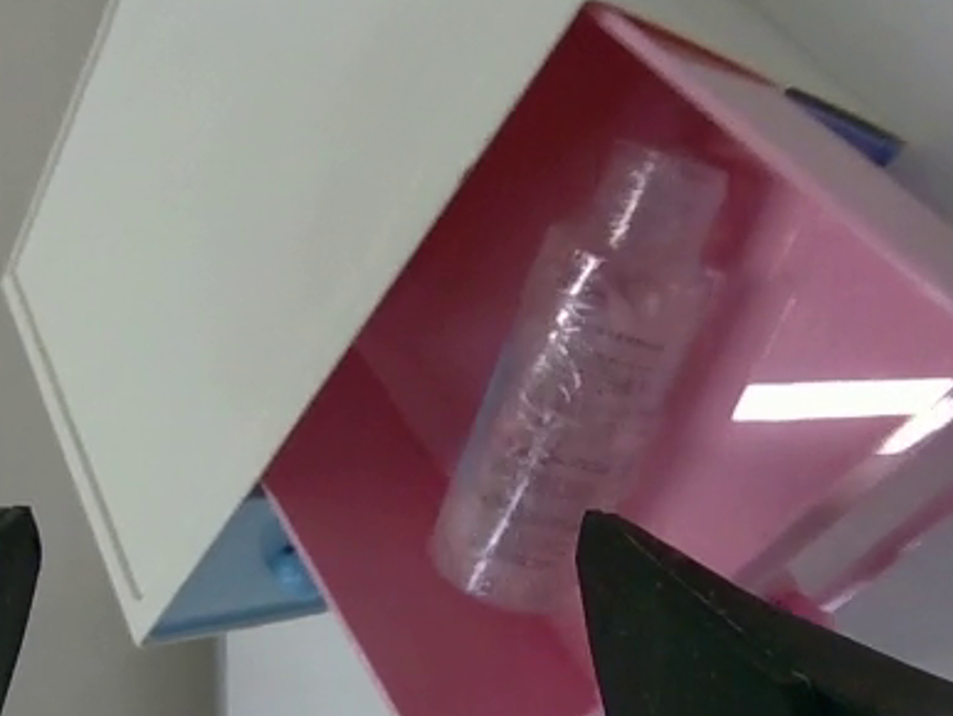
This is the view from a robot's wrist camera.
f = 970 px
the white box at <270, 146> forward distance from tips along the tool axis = 0.133 metres.
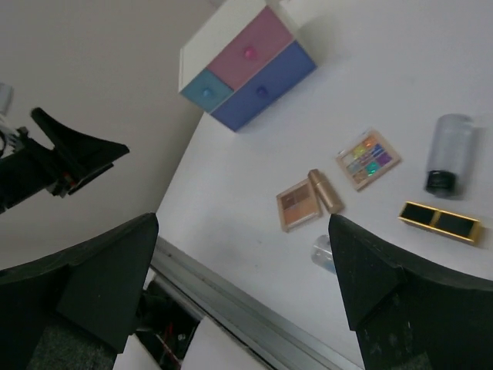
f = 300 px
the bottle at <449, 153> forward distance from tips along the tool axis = 0.158 metres.
